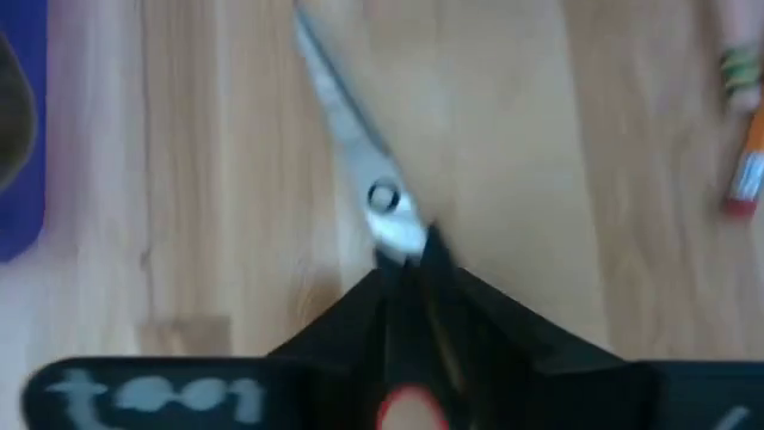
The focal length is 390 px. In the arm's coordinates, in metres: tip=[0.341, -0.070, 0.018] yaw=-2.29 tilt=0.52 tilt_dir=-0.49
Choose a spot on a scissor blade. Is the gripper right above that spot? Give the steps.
Scissor blade: pixel (399, 232)
Where the gripper would land: (421, 285)
Offset right in the picture ≈ -0.007 m
Offset up in the picture ≈ 0.017 m
Picture right, in the arm's axes = (cos(yaw), sin(yaw)) = (cos(-2.29), sin(-2.29)) = (-0.659, -0.752)
Picture up, in the arm's axes = (-sin(yaw), cos(yaw)) = (0.752, -0.659)
Move = offset right × picture right + offset up × picture up = -0.007 × (-0.659, -0.752) + 0.017 × (0.752, -0.659) = (0.017, -0.006) m
Target = tip + move = (0.341, -0.070) + (0.017, -0.006) = (0.358, -0.076) m
Length of the move = √(0.017² + (-0.006)²) = 0.018 m
Lined up (within 0.02 m)? 0.018 < 0.02, so yes
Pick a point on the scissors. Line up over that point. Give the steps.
Scissors: pixel (425, 333)
Where the gripper would land: (421, 285)
Offset right in the picture ≈ 0.001 m
Offset up in the picture ≈ -0.015 m
Picture right, in the arm's axes = (cos(yaw), sin(yaw)) = (cos(-2.29), sin(-2.29)) = (-0.659, -0.752)
Picture up, in the arm's axes = (-sin(yaw), cos(yaw)) = (0.752, -0.659)
Move = offset right × picture right + offset up × picture up = 0.001 × (-0.659, -0.752) + (-0.015) × (0.752, -0.659) = (-0.012, 0.009) m
Target = tip + move = (0.341, -0.070) + (-0.012, 0.009) = (0.329, -0.061) m
Length of the move = √((-0.012)² + 0.009²) = 0.015 m
Already lined up (within 0.02 m)? 0.015 < 0.02, so yes
